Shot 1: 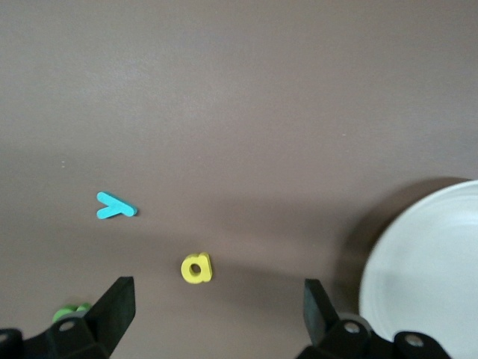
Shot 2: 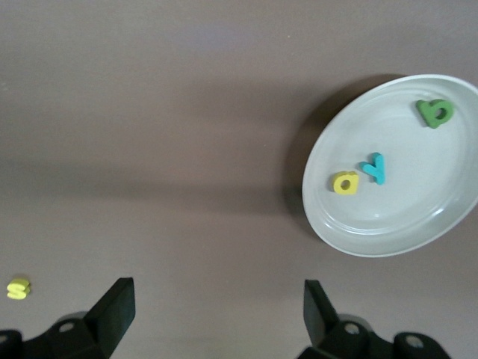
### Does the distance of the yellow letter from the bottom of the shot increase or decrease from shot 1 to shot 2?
increase

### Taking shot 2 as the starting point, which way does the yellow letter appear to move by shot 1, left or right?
left

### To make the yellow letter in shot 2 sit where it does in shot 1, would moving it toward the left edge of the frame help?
yes

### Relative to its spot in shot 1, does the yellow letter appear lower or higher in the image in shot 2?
higher

